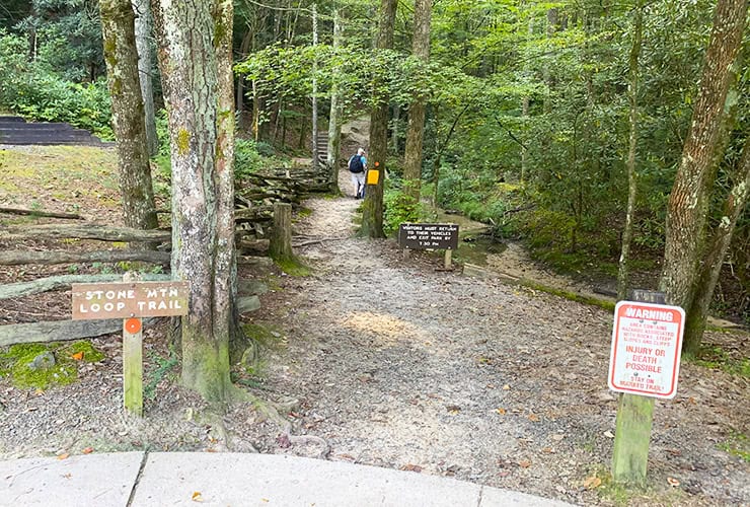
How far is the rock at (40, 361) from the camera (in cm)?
464.5
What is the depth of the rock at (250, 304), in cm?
593.8
